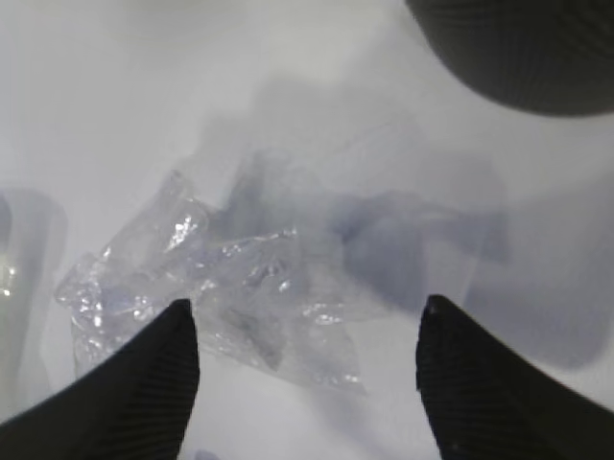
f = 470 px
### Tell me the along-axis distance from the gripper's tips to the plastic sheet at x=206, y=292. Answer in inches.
1.4 in.

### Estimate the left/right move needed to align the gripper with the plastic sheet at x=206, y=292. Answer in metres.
Left: 0.032 m.

